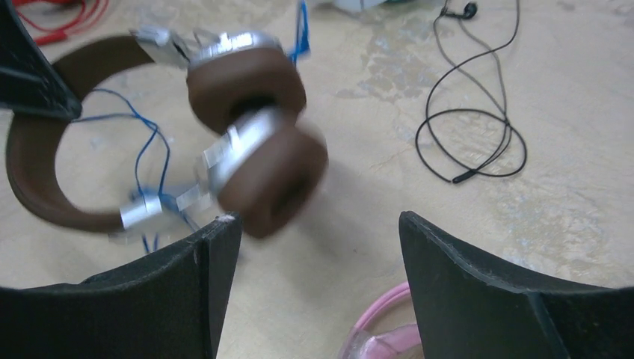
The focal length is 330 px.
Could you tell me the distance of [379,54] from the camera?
1.243 ft

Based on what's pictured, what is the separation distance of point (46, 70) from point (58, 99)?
21 mm

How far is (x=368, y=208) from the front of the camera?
0.963 ft

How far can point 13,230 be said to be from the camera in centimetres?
30.5

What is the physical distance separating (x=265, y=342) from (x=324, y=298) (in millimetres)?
56

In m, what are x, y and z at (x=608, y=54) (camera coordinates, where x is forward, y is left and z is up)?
(0.359, -0.319, 0.145)

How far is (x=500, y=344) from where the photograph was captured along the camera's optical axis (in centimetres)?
6.7

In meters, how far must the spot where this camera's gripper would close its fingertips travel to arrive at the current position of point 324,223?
0.141

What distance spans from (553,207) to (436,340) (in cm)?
24.7

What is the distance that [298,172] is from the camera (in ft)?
0.608

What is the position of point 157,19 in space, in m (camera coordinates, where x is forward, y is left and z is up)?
(0.435, 0.224, 0.224)

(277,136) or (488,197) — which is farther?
(488,197)

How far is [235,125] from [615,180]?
0.334 metres

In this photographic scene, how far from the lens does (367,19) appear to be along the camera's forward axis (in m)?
0.408

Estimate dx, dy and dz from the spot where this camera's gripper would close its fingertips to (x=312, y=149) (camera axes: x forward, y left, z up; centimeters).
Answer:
(3.8, 0.5, 3.6)

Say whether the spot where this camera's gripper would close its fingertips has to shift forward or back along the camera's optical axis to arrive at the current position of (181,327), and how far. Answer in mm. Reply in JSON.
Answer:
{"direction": "back", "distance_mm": 62}

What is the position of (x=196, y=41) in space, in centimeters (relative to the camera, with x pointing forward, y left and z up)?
(40.9, 16.1, 18.2)

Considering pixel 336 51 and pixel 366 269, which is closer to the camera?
pixel 366 269

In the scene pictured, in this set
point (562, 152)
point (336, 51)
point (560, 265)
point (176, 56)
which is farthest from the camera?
point (336, 51)

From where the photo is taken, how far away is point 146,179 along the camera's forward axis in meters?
0.321

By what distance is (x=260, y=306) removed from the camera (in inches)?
10.27

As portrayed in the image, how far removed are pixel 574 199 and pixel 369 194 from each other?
0.595 feet

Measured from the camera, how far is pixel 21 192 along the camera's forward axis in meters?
0.201

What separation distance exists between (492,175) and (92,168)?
1.297 ft

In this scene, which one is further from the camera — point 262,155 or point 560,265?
point 560,265

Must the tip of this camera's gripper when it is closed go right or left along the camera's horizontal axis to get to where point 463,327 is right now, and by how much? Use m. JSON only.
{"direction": "right", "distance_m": 0.038}

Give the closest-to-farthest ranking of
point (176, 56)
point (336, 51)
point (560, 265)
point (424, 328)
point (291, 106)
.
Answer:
point (424, 328) < point (291, 106) < point (176, 56) < point (560, 265) < point (336, 51)
